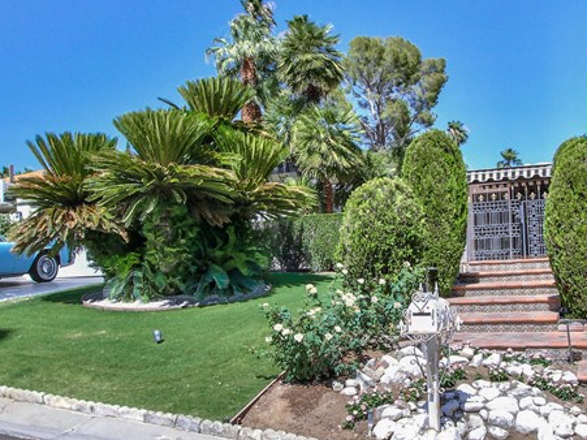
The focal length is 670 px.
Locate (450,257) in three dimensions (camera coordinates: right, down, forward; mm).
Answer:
(2201, 513, 9085)

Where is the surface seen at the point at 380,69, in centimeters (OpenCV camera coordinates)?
(406, -691, 3029)

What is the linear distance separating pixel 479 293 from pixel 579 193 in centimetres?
237

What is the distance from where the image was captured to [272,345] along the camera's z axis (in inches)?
251

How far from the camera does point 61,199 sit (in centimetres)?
1119

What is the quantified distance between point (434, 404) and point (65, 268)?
1874 centimetres

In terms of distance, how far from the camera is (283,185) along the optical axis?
11.2 m

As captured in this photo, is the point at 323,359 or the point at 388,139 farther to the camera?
the point at 388,139

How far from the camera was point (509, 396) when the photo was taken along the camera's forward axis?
208 inches

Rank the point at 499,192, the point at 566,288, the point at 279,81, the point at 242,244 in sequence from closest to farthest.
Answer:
the point at 566,288
the point at 242,244
the point at 499,192
the point at 279,81

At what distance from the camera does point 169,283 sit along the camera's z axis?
35.5 feet

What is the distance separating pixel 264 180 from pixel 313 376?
5.64 metres

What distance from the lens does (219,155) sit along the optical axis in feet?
37.0

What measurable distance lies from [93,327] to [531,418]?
19.8 feet

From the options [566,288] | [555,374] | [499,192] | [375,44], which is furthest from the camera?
[375,44]

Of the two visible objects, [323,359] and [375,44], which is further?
[375,44]

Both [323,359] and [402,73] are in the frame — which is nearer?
[323,359]

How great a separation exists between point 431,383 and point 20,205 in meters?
26.7

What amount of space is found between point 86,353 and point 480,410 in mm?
4529

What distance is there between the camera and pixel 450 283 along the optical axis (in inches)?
357

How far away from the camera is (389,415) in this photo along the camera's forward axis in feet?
17.1

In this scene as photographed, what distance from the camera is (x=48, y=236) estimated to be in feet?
35.8

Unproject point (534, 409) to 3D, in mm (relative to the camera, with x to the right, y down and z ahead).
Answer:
(1887, 1481, 5052)
